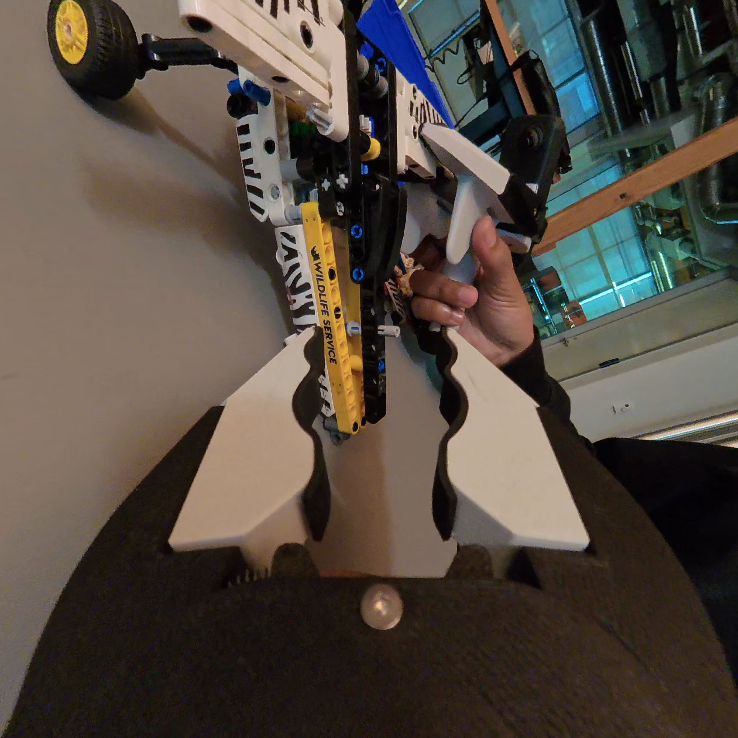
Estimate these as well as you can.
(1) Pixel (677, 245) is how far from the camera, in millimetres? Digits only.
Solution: 4435
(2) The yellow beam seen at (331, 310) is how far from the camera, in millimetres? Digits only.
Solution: 147
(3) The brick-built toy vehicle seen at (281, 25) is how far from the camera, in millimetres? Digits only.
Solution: 92
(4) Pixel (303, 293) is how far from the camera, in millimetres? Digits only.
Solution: 150
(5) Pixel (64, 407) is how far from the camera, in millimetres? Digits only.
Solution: 98
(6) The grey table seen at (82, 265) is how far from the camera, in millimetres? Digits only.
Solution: 114
